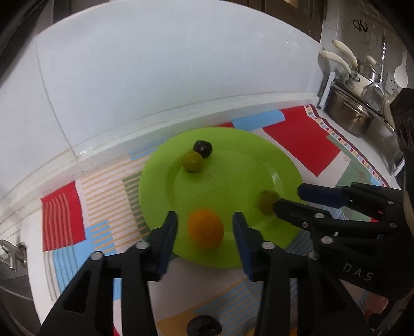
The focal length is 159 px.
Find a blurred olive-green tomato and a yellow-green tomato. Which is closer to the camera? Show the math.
Blurred olive-green tomato: pixel (266, 202), depth: about 16.7 cm
Yellow-green tomato: pixel (192, 161), depth: about 20.9 cm
Comparison: 16.7 < 20.9
Closer to the camera: blurred olive-green tomato
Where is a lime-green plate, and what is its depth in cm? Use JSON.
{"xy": [233, 181], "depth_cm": 21.3}
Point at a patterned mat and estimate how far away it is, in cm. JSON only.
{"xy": [300, 139], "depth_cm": 29.5}
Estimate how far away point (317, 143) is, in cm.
29.5
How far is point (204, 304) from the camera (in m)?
0.12
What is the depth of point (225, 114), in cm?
27.7
